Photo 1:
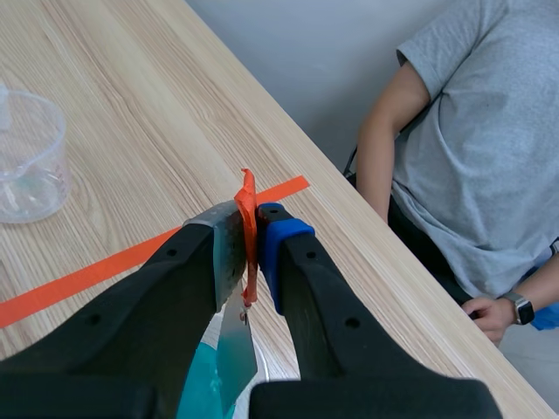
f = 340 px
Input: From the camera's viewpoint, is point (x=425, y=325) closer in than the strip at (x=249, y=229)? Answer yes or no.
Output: No.
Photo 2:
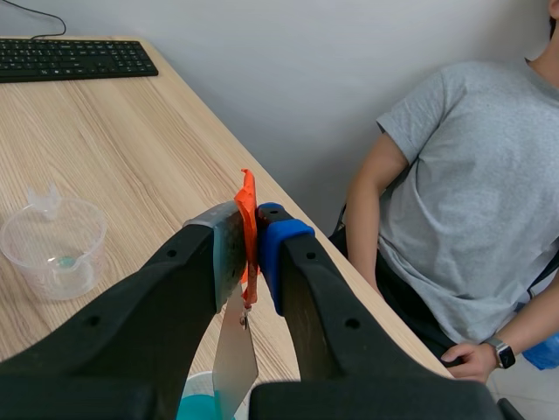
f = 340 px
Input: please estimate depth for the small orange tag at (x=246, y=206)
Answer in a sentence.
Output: I'd say 11.8 cm.
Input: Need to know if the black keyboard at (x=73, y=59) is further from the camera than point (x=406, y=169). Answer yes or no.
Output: No.
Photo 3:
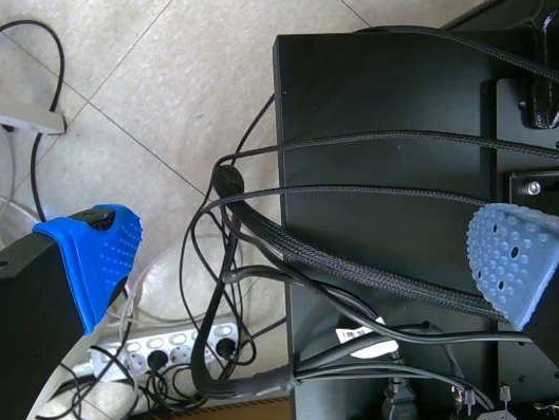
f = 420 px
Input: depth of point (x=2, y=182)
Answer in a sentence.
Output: It's about 73.6 cm away.
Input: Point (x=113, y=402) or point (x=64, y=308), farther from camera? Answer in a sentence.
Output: That's point (x=113, y=402).
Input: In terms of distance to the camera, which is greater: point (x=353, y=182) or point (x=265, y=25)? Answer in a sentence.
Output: I'd go with point (x=265, y=25).
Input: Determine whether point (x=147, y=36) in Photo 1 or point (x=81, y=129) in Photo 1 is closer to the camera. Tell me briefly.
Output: Looks like point (x=81, y=129) in Photo 1.
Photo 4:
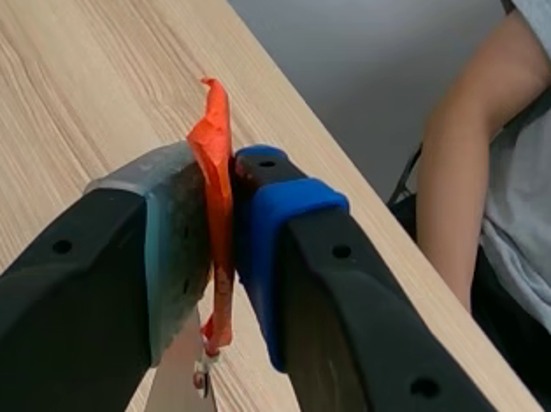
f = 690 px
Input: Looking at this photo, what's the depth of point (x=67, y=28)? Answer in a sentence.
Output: It's about 54.1 cm away.
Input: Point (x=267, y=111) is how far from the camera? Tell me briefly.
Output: Close to 57.8 cm.
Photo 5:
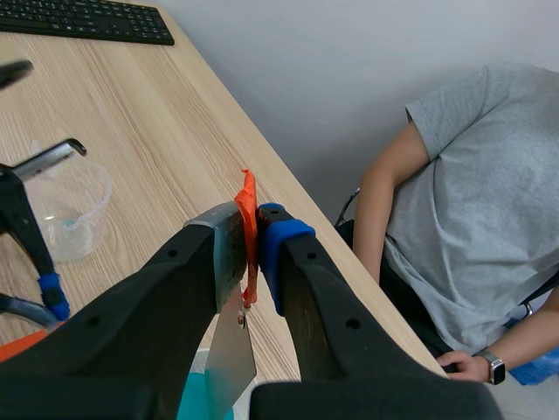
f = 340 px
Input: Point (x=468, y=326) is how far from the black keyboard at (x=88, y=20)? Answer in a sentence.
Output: They're about 94.5 cm apart.
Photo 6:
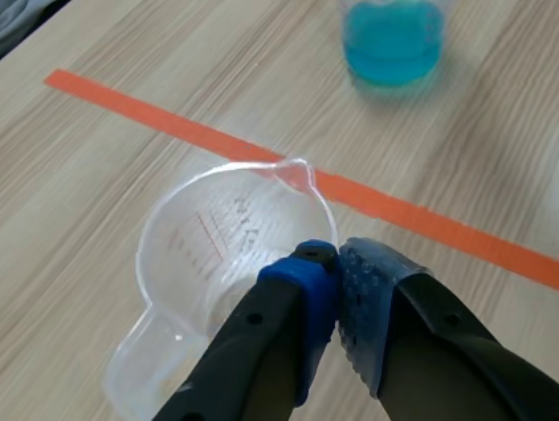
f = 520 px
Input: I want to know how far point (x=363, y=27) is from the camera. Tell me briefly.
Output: Maybe 36.7 cm.
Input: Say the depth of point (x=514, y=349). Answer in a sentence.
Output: It's about 27.8 cm away.
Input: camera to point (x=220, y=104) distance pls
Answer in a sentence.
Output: I'd say 42.2 cm.
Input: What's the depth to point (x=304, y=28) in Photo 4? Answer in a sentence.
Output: I'd say 98.9 cm.
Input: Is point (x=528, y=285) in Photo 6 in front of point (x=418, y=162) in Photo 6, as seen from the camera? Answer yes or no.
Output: Yes.
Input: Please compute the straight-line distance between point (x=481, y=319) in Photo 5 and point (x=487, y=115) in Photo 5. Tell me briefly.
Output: Best guess: 42.3 cm.
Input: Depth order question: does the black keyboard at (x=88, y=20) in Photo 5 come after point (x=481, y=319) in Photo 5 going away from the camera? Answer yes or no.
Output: No.
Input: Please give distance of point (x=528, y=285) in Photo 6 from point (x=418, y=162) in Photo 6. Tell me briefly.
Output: Straight line: 11.1 cm.
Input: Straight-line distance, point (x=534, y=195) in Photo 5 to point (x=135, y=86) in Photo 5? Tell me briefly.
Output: approx 76.2 cm
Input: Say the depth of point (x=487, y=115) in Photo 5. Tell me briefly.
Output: Roughly 68.6 cm from the viewpoint.
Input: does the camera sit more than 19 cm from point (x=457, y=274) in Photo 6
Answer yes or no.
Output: Yes.
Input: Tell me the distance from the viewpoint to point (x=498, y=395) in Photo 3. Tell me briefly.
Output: Estimated at 27.7 cm.
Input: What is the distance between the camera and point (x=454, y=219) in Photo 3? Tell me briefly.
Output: 31.7 cm.
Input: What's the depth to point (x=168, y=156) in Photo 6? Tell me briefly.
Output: 39.7 cm.
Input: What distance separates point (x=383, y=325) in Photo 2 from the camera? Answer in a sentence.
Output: I'd estimate 50.5 cm.
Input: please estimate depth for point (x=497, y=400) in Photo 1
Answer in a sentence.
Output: That's 37.6 cm.
